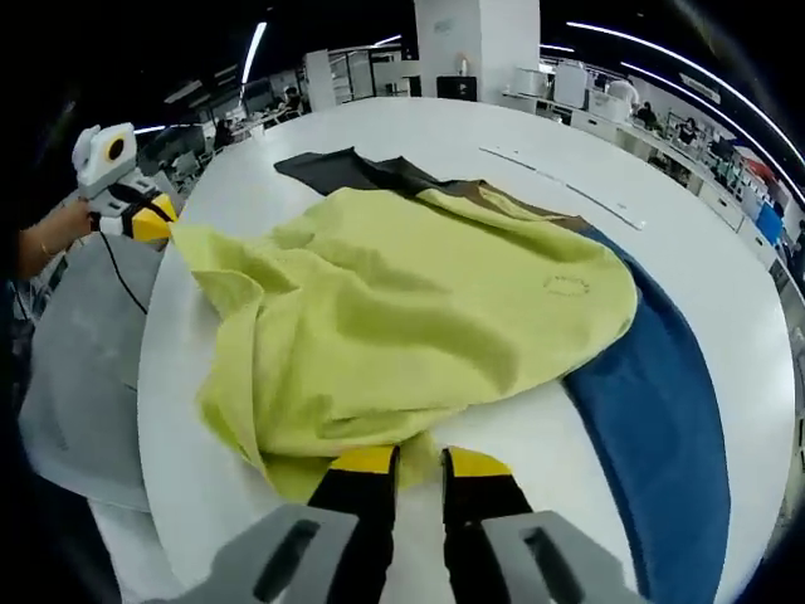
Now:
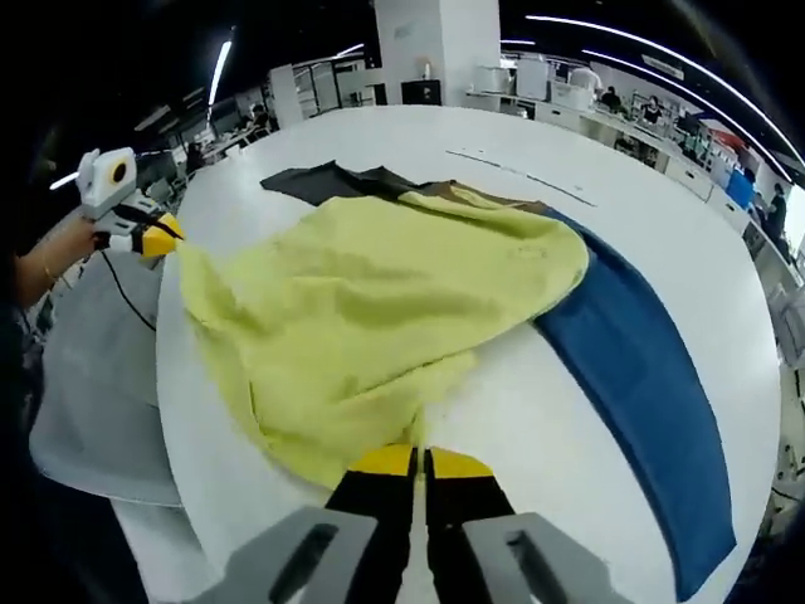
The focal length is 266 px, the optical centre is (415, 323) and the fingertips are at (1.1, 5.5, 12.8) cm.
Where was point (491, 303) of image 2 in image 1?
[517, 343]
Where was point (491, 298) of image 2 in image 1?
[517, 336]
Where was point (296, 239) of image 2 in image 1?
[298, 229]
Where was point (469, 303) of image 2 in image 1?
[491, 336]
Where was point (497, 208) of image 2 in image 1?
[531, 219]
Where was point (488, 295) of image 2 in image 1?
[514, 330]
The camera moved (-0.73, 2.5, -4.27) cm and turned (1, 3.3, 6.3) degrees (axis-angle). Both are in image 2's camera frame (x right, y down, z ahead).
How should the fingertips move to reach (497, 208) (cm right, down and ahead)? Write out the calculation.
In image 1: (531, 219)
Lens distortion: too large to triangulate
Depth ~ 26.8 cm
Right of the camera ~ 9.2 cm
Down from the camera ~ -12.9 cm
Offset = (right, down, depth) - fingertips = (9.2, -12.9, 26.8) - (1.1, 5.5, 12.8) = (8.1, -18.4, 14.0) cm
Would closing now pinch that exact spot? no
